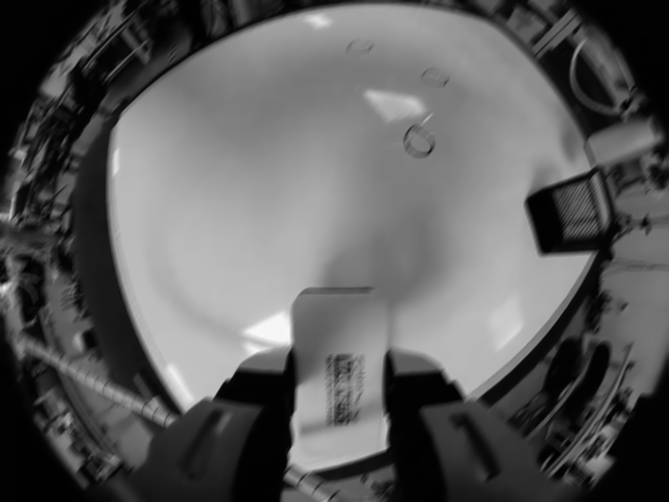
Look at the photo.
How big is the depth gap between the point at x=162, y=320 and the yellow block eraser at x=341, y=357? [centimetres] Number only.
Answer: 7.2
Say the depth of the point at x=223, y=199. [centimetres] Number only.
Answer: 16.9
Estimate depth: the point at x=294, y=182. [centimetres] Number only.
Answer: 17.2
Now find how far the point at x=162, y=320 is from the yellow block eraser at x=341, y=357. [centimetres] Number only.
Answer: 19.7
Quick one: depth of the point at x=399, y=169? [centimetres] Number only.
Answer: 17.5
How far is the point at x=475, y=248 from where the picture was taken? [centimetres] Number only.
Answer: 17.6
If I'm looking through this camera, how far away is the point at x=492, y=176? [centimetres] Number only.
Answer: 17.9
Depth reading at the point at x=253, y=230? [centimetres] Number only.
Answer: 17.0
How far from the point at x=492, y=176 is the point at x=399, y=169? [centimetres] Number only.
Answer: 10.7
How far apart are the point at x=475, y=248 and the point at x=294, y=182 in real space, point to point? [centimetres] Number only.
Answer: 17.0
